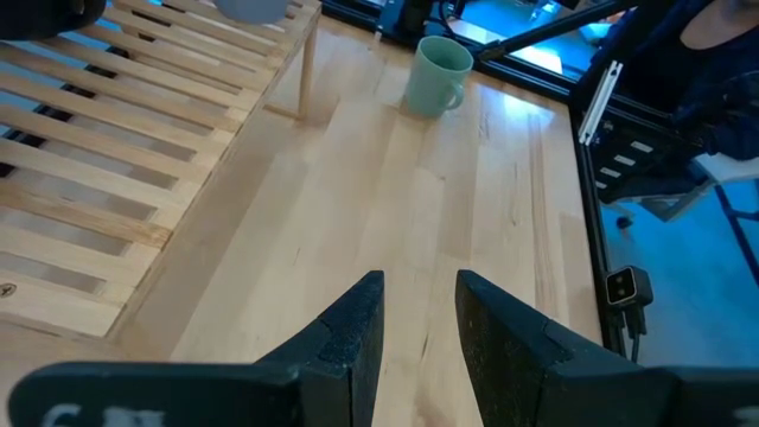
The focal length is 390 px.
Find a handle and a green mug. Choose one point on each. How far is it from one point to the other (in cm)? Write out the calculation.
Handle: pixel (457, 87), depth ≈ 58.7 cm
Green mug: pixel (444, 61), depth ≈ 62.1 cm
Difference across the image ≈ 5.6 cm
Depth difference = 62.1 - 58.7 = 3.4 cm
Distance = √(difference across the image² + depth difference²) = √(5.6² + 3.4²) = 6.6 cm
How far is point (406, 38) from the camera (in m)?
0.73
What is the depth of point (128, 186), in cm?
25.4
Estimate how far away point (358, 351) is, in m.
0.06
